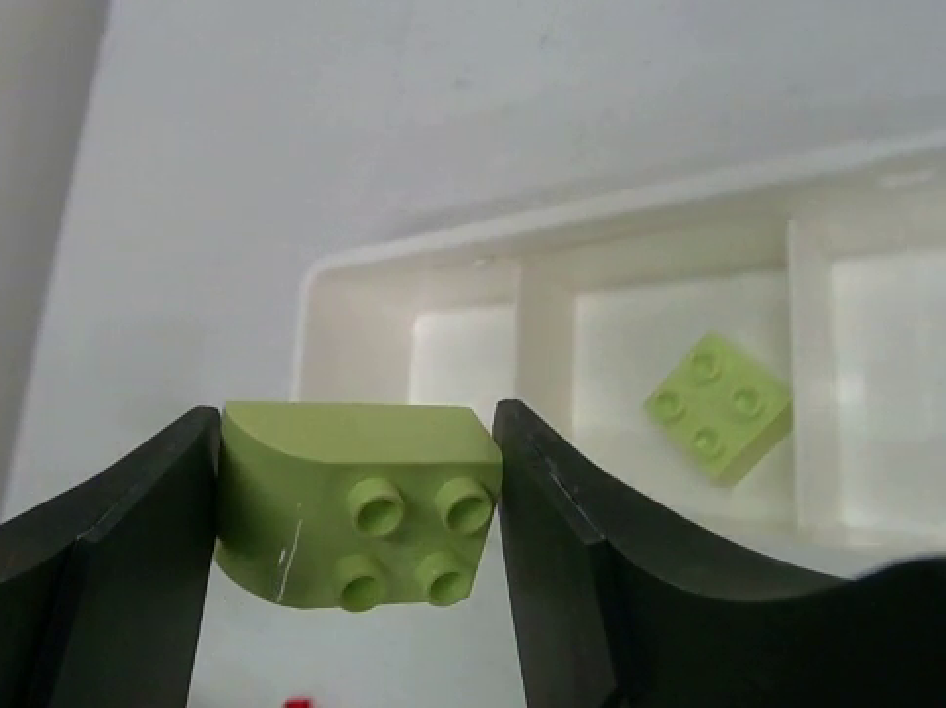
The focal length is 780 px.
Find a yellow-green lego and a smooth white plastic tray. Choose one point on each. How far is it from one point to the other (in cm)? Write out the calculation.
Yellow-green lego: pixel (354, 506), depth ≈ 12.6 cm
Smooth white plastic tray: pixel (862, 280), depth ≈ 22.3 cm
Gap in the image plane ≈ 14.9 cm
Depth gap = 22.3 − 12.6 = 9.7 cm
Straight-line distance = √(gap in the image plane² + depth gap²) = √(14.9² + 9.7²) = 17.8 cm
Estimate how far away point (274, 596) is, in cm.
13.3
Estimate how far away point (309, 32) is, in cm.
45.1
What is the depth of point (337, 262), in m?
0.298
